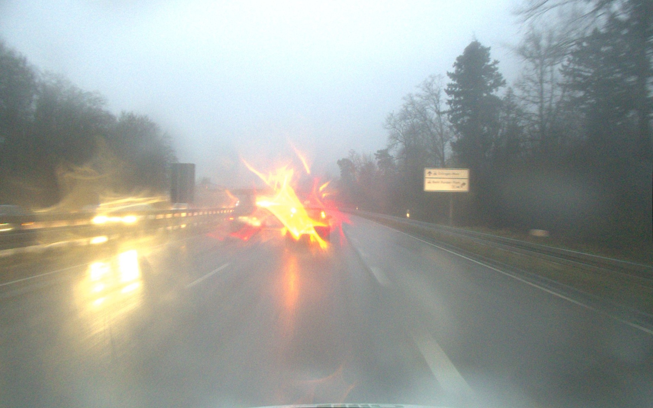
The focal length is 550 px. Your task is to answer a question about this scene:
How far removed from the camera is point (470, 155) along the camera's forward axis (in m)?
42.8

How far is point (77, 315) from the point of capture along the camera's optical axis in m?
7.40

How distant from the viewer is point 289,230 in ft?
62.2

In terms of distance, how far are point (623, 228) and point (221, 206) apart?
18256 mm

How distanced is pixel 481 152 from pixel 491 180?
2229 millimetres

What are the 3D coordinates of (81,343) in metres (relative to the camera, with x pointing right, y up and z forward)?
(-2.72, -1.48, 5.97)

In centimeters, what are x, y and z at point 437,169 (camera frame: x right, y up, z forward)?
(827, 236, 4318)

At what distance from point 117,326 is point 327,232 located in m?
12.5

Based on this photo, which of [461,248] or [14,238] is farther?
[461,248]

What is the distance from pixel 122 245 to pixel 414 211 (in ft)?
91.5

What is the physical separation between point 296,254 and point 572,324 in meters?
12.3

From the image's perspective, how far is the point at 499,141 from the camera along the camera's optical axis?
4236 centimetres

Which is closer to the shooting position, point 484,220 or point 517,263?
point 517,263

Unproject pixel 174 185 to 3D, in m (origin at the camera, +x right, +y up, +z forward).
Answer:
(-8.21, 0.77, 28.66)

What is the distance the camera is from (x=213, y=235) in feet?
91.1

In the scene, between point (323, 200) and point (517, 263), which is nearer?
point (517, 263)

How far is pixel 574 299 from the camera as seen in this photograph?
9.93 meters

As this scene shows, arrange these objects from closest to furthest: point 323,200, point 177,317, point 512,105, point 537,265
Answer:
1. point 177,317
2. point 537,265
3. point 323,200
4. point 512,105

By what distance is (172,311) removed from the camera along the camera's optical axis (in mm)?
7701

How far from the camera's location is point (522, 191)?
1659 inches

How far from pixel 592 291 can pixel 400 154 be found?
3332 centimetres

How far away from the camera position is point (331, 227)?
1901 centimetres

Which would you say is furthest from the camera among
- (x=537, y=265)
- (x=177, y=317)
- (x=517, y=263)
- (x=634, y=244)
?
(x=634, y=244)
